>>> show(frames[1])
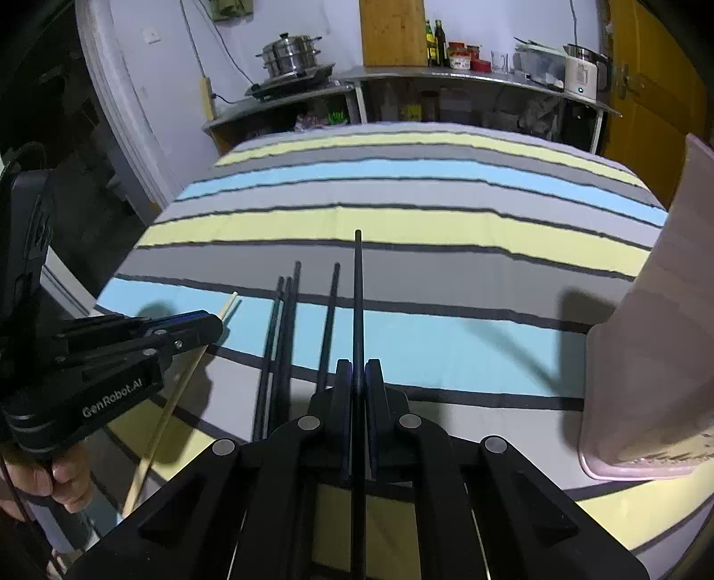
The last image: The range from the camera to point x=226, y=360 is 16.4 cm.
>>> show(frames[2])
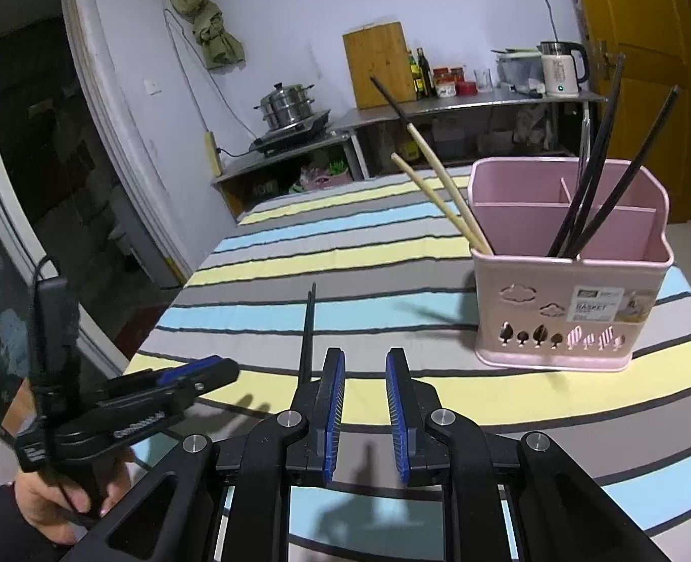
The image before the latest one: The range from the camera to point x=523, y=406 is 11.4 cm.
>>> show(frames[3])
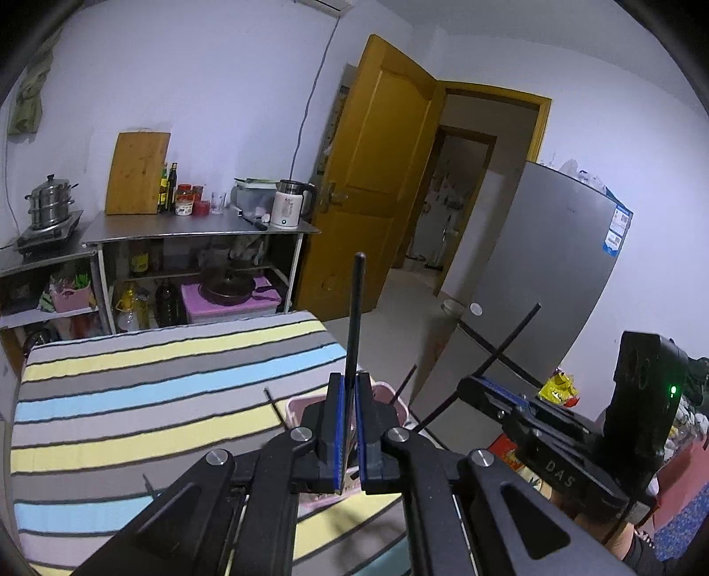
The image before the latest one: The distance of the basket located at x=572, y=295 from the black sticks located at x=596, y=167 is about 8.3 cm.
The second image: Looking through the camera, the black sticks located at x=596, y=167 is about 12.6 cm away.
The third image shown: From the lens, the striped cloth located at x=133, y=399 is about 33.6 cm away.
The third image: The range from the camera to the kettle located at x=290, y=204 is 122.0 cm.
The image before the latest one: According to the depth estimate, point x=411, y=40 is 118.7 cm from the camera.
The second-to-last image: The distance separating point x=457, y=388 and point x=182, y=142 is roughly 150.1 cm.
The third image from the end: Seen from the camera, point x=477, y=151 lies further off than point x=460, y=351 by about 14.0 cm.
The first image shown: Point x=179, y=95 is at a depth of 75.8 cm.
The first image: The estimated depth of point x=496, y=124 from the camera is 100.3 cm.
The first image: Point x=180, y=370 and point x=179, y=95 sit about 128.2 cm from each other.
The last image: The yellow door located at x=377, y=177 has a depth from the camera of 157.3 cm.
